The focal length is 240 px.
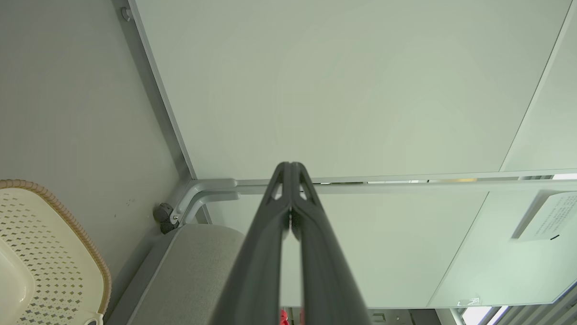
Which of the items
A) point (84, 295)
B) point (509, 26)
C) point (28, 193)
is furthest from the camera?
point (509, 26)

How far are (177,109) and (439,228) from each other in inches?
45.36

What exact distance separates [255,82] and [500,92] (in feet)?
2.360

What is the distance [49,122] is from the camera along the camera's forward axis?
0.448 m

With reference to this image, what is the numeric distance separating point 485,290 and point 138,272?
5.618 ft

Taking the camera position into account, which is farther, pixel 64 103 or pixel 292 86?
pixel 292 86

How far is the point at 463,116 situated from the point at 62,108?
1.060 m

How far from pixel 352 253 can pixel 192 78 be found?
102.2cm

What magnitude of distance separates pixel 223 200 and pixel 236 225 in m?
0.171

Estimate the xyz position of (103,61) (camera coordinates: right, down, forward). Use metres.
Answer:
(-0.480, -0.262, 0.576)

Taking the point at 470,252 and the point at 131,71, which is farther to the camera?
the point at 470,252

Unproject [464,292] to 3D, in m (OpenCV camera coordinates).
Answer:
(0.997, 0.736, 1.319)

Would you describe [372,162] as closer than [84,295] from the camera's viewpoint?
No

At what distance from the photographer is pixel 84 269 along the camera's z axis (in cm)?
39.9

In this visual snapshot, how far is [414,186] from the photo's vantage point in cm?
90.2

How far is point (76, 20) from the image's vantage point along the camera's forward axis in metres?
0.497

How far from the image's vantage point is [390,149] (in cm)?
81.2

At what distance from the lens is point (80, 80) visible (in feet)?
1.685

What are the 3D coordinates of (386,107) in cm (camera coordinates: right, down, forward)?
(30.0, -16.8, 72.3)

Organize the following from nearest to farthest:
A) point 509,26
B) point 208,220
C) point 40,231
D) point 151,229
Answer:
point 40,231 → point 509,26 → point 151,229 → point 208,220

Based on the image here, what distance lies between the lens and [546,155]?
78.8cm

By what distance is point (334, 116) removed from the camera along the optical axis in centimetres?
74.9

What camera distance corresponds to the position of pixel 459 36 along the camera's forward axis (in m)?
0.595
